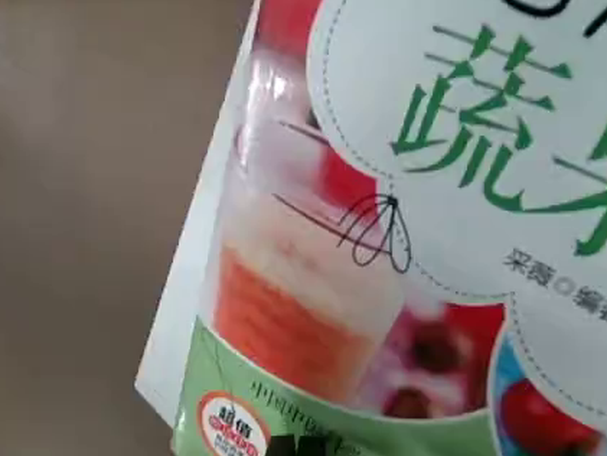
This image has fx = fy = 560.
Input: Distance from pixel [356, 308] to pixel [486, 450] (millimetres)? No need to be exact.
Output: 43 millimeters
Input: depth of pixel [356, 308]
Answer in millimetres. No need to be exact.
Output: 131 millimeters
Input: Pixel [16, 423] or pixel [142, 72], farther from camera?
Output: pixel [16, 423]
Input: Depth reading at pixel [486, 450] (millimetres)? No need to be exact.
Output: 117 millimeters
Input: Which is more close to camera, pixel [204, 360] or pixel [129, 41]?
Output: pixel [204, 360]
